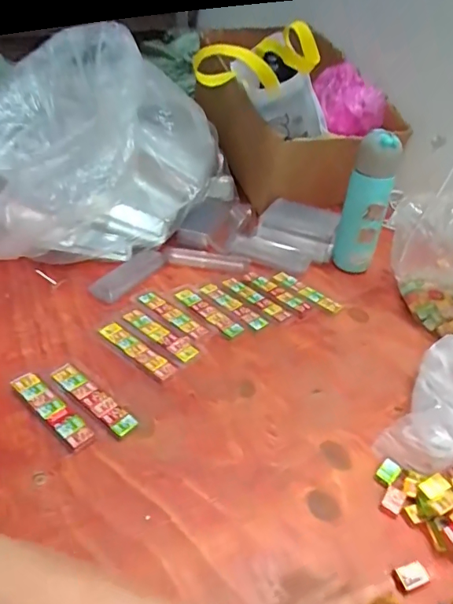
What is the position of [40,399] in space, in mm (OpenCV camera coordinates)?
(-199, 105, 488)

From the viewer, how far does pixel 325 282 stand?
2.430 ft

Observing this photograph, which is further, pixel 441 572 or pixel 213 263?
pixel 213 263

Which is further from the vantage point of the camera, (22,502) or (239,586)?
(22,502)

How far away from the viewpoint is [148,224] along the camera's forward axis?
28.45 inches

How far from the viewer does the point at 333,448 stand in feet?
1.570

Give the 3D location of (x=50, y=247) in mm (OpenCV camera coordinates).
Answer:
(-247, -77, 640)

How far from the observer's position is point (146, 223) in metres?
0.723

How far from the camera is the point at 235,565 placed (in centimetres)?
38.1

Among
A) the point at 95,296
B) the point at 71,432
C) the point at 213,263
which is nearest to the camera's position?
the point at 71,432

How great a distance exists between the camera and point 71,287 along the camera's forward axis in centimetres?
68.8

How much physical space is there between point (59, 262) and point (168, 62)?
0.865m

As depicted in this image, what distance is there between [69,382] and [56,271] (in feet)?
0.799

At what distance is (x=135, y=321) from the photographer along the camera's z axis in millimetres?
606

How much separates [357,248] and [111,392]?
1.461 feet

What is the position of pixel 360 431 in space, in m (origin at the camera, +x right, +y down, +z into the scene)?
(0.146, 0.140, 0.494)

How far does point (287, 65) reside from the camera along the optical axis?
2.430ft

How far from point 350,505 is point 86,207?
0.458 m

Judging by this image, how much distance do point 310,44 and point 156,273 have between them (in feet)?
1.401

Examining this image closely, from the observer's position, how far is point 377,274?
76.5cm

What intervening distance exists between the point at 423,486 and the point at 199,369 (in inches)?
10.50

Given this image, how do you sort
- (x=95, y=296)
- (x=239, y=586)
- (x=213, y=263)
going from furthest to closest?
(x=213, y=263) → (x=95, y=296) → (x=239, y=586)

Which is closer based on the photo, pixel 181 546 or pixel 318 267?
pixel 181 546
